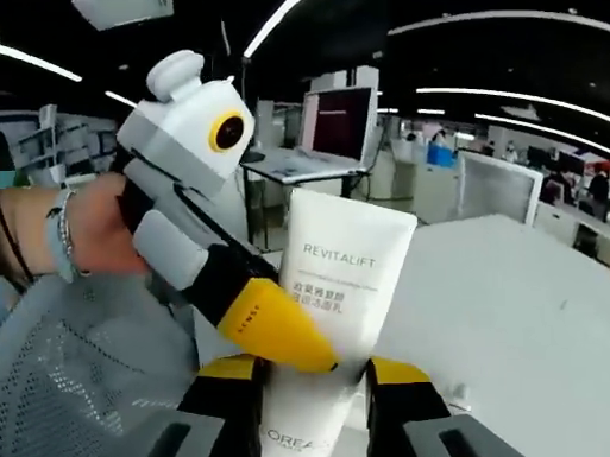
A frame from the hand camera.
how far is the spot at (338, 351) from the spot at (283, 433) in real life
That's roughly 5.1 centimetres.
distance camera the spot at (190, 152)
I'd estimate 12.3 centimetres.
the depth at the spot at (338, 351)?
9.3 centimetres.
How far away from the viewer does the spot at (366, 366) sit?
It's 9.5 centimetres away.
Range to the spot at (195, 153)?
Close to 12.6 centimetres.
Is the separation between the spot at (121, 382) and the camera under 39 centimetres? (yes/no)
yes
